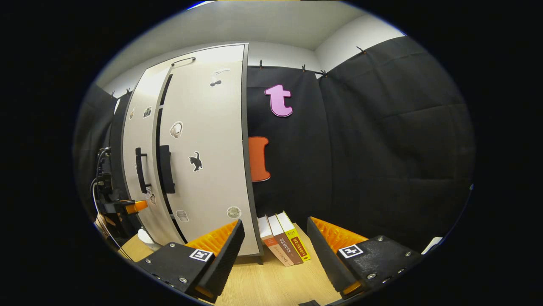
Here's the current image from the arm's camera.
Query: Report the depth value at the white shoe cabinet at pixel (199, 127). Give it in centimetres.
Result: 36.9 cm
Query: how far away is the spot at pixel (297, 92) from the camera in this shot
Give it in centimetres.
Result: 103.1 cm
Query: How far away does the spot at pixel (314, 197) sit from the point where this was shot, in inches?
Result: 37.7 in
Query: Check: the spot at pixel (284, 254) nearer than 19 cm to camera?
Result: No
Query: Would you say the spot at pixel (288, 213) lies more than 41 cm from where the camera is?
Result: Yes
